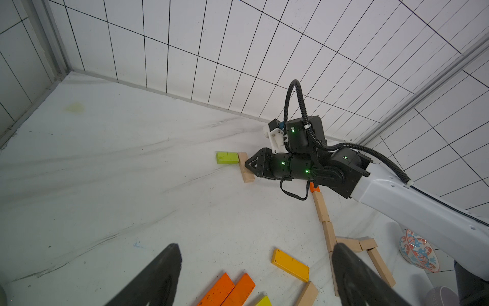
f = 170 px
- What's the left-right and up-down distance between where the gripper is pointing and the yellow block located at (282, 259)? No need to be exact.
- 0.07 metres to the right and 0.29 metres down to line up with the yellow block located at (282, 259).
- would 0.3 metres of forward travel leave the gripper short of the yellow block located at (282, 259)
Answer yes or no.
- No
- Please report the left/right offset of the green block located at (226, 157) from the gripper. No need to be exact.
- Maybe 0.07 metres to the left.
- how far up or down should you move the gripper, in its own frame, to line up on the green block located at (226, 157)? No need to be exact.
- The up/down move of the end effector in its own frame that lines it up with the green block located at (226, 157) is 0.14 metres down.
